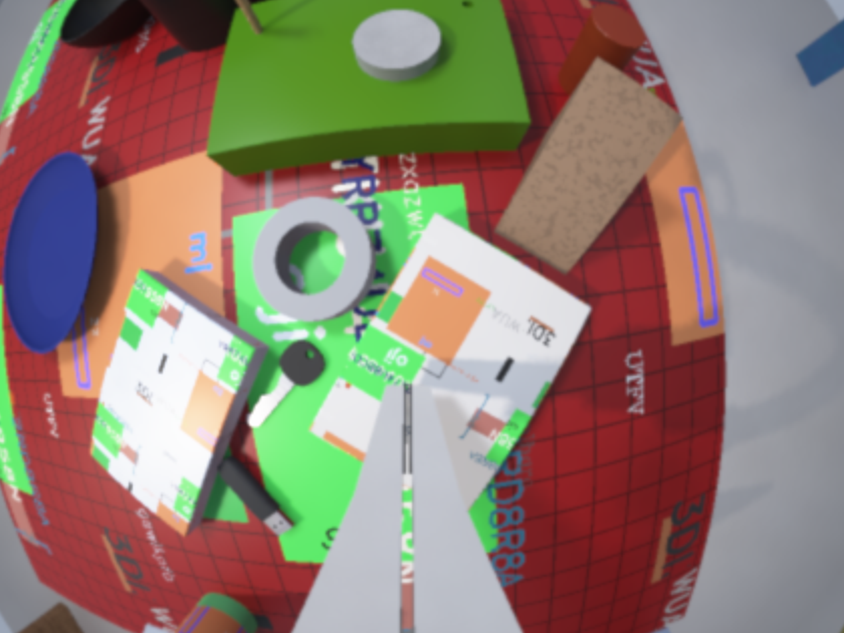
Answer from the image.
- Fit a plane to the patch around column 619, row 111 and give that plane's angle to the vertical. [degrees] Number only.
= 43
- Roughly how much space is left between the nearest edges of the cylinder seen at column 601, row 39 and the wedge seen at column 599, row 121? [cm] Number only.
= 3.3
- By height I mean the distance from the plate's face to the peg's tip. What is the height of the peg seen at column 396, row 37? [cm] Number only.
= 0.9
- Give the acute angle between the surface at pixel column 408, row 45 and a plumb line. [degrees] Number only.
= 90
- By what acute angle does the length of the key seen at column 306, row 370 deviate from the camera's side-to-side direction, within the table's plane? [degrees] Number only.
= 47
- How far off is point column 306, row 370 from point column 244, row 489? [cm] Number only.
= 7.4
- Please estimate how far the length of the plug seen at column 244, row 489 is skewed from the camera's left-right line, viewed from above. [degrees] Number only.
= 49
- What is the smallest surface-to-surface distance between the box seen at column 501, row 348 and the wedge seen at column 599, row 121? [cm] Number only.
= 1.0
